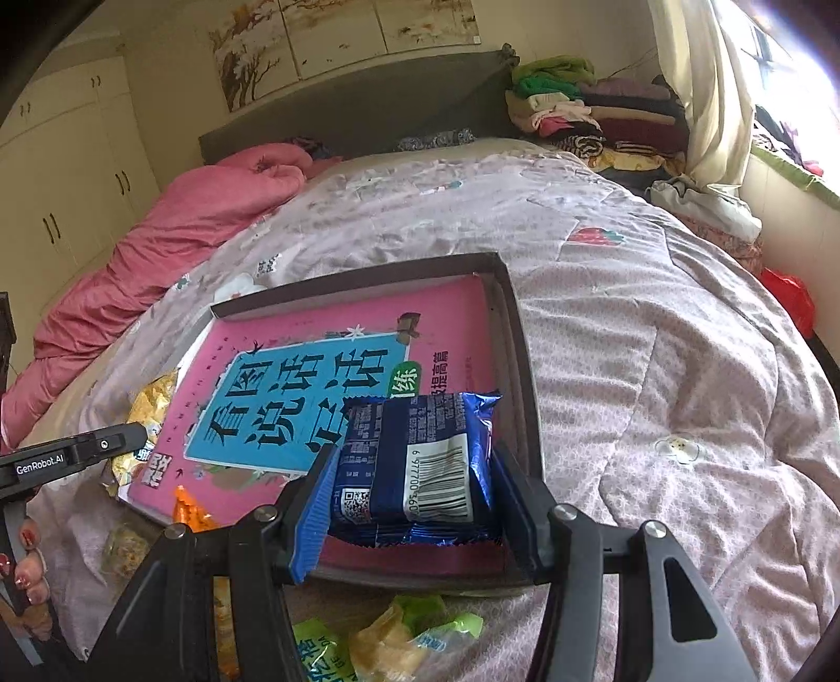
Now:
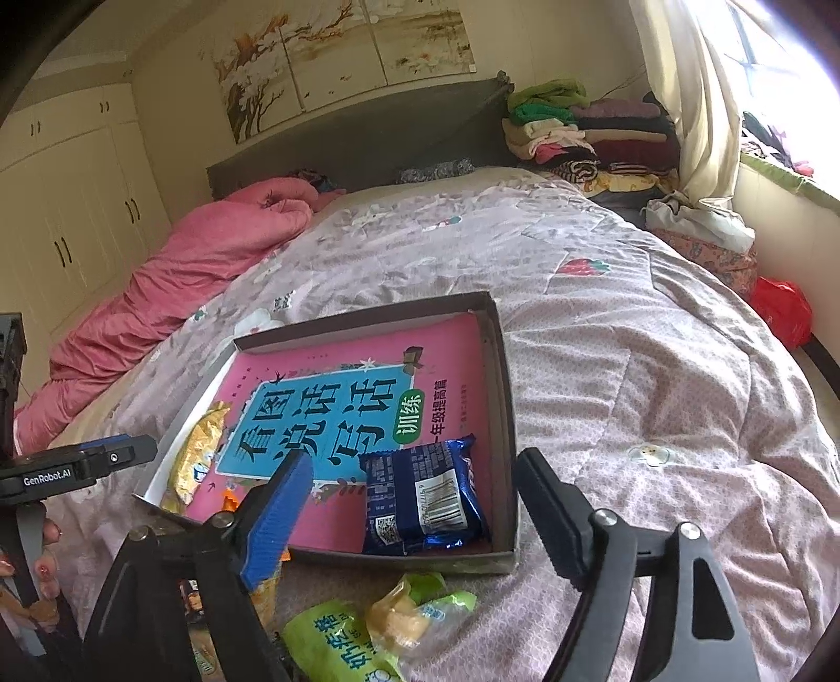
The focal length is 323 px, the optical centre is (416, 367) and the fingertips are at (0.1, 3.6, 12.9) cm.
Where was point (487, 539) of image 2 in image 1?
[500, 547]
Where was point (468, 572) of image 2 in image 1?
[474, 595]
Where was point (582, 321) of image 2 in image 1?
[600, 292]
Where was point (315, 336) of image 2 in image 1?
[299, 300]
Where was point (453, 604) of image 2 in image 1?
[456, 632]
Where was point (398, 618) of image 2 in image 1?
[388, 653]
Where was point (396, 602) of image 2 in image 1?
[387, 631]
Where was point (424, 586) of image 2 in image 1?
[420, 608]
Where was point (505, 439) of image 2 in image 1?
[519, 424]
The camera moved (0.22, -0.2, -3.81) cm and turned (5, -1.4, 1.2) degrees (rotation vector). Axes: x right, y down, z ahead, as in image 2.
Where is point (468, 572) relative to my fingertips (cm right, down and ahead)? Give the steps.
Match in image 1: (474, 595)
Lens distortion: too large to triangulate
Depth ~ 12.8 cm
Right of the camera ~ 2.5 cm
Down from the camera ~ 9.6 cm
Offset = (right, down, depth) - fingertips = (2.5, 9.6, 12.8) - (0.1, 3.6, 12.9) = (2.4, 6.0, -0.1) cm
Between the fingers? no
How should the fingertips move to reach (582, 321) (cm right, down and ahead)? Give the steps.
Match in image 1: (600, 292)
Lens distortion: too large to triangulate
Depth ~ 26.1 cm
Right of the camera ~ 14.9 cm
Down from the camera ~ -4.1 cm
Offset = (right, down, depth) - fingertips = (14.9, -4.1, 26.1) - (0.1, 3.6, 12.9) = (14.8, -7.7, 13.2) cm
Between the fingers? no
